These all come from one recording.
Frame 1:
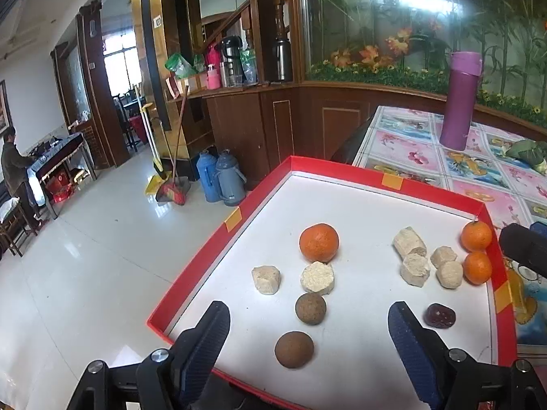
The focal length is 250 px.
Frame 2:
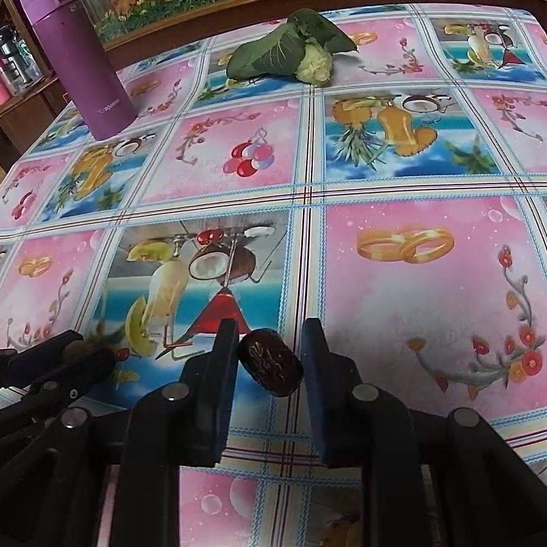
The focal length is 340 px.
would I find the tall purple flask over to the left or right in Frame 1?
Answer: right
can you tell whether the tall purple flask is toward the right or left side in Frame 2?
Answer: left
